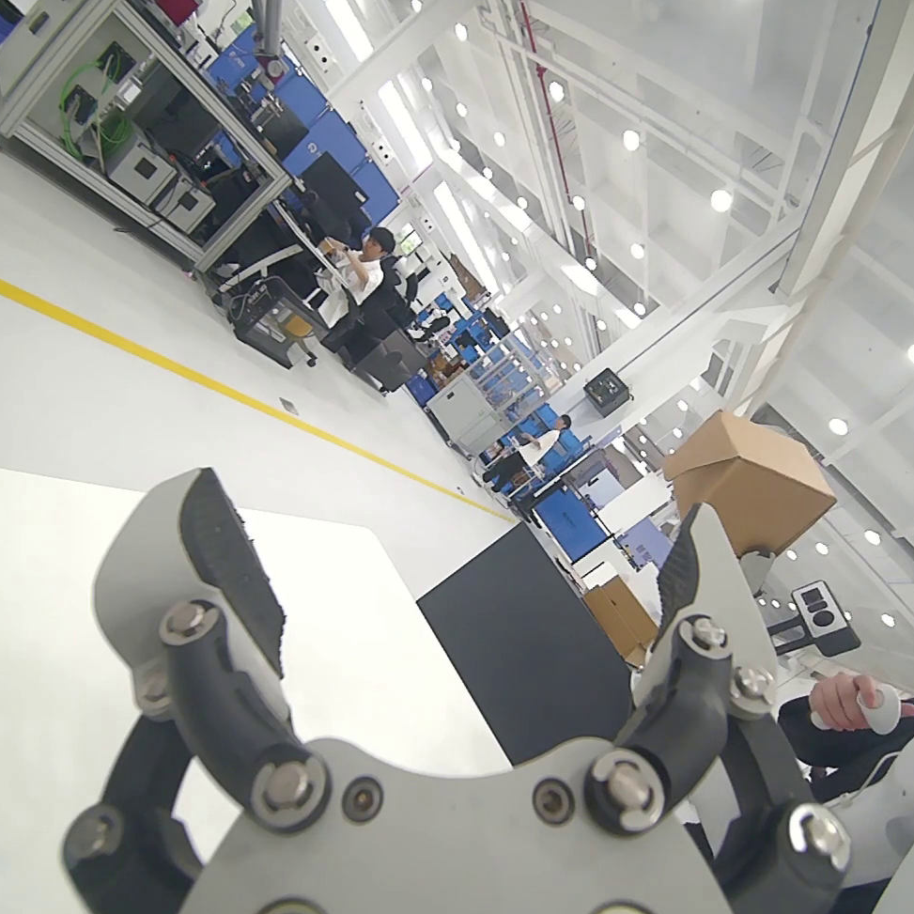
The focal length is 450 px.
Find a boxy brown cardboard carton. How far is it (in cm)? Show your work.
Pixel: (759, 478)
Edges: (697, 430), (796, 538)
Apparent size = sqrt((796 - 697)**2 + (538 - 430)**2) = 147 px
Real size ~ 11.3 cm
Depth = focal length * real size / apparent size = 450 * 11.3 / 147 = 34.6 cm
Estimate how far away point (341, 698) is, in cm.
59.5
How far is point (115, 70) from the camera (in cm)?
194.6
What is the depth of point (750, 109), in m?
3.46
